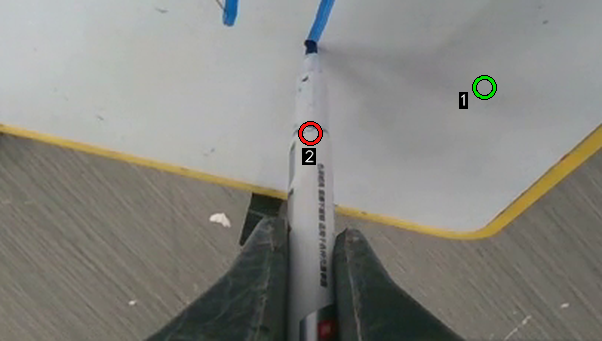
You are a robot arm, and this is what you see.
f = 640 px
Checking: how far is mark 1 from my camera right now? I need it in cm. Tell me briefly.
Roughly 17.3 cm from the viewpoint.

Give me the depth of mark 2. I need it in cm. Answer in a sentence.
Mark 2 sits about 14.9 cm away.

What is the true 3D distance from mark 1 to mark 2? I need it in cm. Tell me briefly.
Approximately 5.5 cm.

